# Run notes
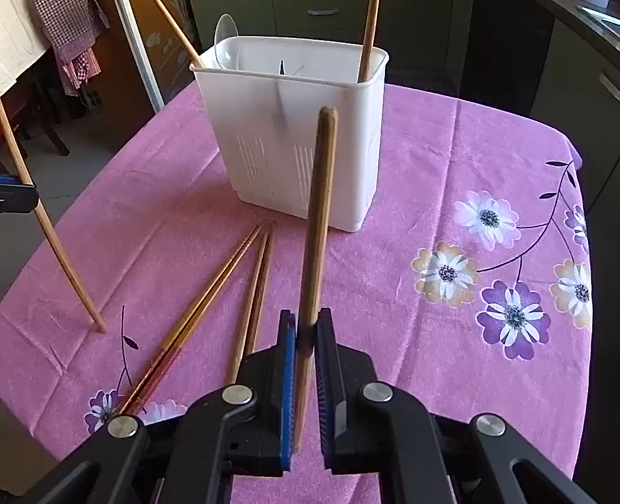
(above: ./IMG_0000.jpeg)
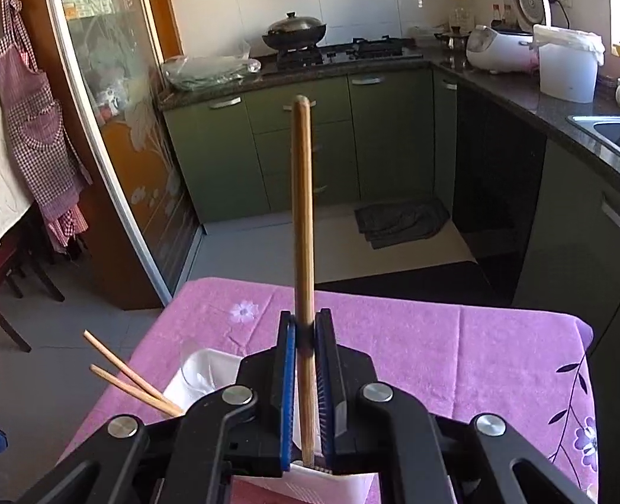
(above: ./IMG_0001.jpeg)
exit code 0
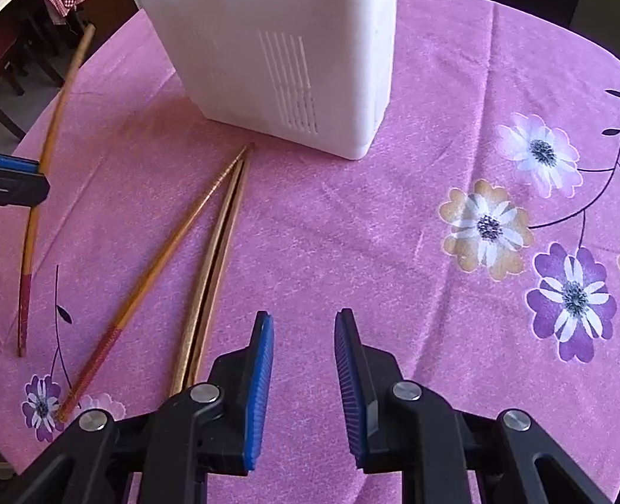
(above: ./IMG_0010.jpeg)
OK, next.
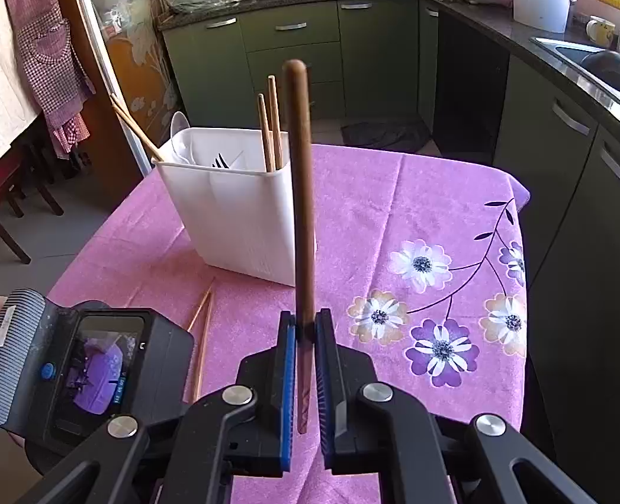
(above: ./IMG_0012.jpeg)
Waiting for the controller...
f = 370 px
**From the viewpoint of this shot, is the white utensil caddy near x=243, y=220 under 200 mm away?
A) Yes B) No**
B) No

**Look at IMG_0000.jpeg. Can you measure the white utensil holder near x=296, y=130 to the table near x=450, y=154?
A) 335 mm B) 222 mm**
B) 222 mm

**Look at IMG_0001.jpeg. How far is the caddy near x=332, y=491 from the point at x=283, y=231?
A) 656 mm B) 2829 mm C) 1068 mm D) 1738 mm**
D) 1738 mm

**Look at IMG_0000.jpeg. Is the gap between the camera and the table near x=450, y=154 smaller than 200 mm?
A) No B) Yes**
A) No

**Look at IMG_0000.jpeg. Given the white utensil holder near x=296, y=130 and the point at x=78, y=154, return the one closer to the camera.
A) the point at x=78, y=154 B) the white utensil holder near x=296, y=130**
B) the white utensil holder near x=296, y=130

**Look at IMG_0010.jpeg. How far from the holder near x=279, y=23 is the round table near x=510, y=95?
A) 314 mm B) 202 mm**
B) 202 mm

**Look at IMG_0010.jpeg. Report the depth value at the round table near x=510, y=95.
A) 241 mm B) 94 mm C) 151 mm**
A) 241 mm

